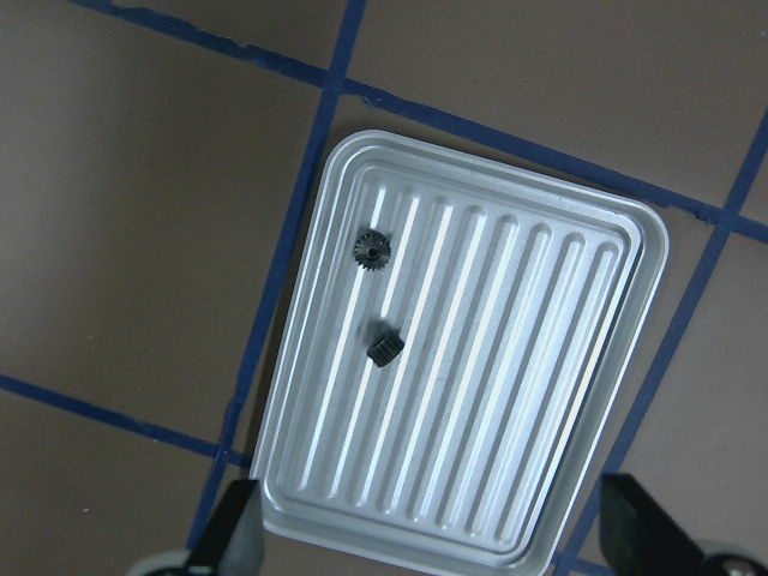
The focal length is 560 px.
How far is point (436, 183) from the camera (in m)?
0.318
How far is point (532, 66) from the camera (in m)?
0.305
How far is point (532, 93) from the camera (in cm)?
30.8
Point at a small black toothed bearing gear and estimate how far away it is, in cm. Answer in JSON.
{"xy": [388, 347], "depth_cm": 32.7}
